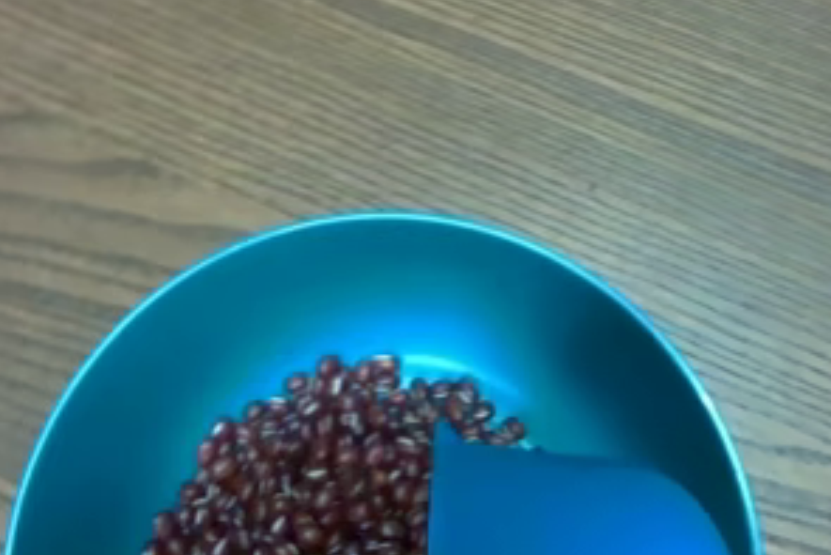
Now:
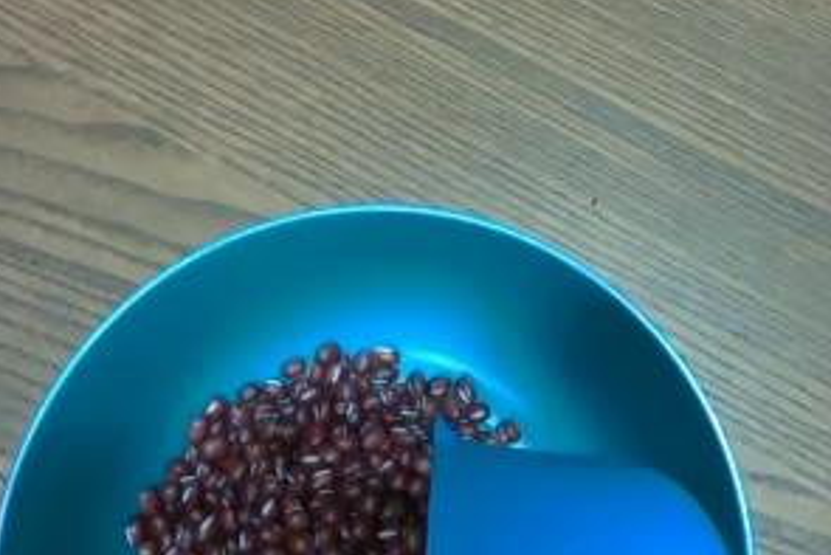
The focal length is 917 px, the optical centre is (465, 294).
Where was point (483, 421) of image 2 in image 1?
[487, 420]
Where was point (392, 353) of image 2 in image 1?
[393, 360]
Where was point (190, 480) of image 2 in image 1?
[202, 502]
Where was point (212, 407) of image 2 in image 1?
[219, 428]
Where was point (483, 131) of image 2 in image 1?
[473, 127]
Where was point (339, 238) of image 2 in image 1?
[316, 251]
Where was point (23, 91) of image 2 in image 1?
[23, 137]
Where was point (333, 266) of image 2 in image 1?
[317, 279]
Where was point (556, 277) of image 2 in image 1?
[535, 269]
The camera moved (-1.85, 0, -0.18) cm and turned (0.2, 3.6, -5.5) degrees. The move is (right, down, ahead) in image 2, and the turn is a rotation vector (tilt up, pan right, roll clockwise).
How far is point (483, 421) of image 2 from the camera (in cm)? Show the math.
Match in image 1: (487, 420)
Lens distortion: small
Without the rotation = (487, 420) rotated by (-0.2, -3.6, 5.5) degrees = (417, 422)
Parallax in x = 417 - 483 = -66 px
Pixels from centre = 417 - 465 = -48 px
Depth = (focal length · move right - pixels from centre · move ahead) / parallax = (917 · (-1.85) - (-48) · (-0.18)) / (-66) = (-1696.45 - 8.64) / (-66) = -1705.09 / (-66) = 25.8 cm
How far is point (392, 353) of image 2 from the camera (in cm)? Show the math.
Match in image 1: (393, 360)
Lens distortion: small
Without the rotation = (393, 360) rotated by (-0.2, -3.6, 5.5) degrees = (329, 354)
Parallax in x = 329 - 392 = -63 px
Pixels from centre = 329 - 465 = -136 px
Depth = (focal length · move right - pixels from centre · move ahead) / parallax = (917 · (-1.85) - (-136) · (-0.18)) / (-63) = (-1696.45 - 24.48) / (-63) = -1720.93 / (-63) = 27.3 cm
